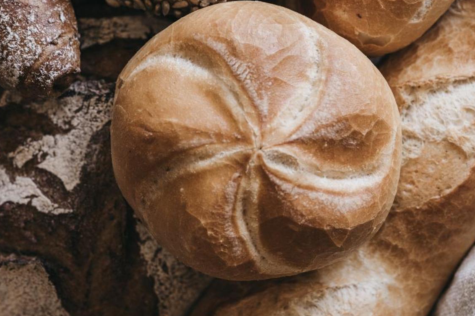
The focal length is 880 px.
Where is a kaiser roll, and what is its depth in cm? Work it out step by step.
Location: (254, 142)
Edges: (118, 81), (390, 200)
Size in pixels = sqrt((390 - 118)^2 + (200 - 81)^2) = 297 px
True size: about 10.7 cm
Depth = focal length * true size / size in pixels = 880 * 10.7 / 297 = 31.7 cm
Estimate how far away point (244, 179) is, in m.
0.306
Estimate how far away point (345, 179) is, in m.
0.319
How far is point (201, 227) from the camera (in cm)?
30.9
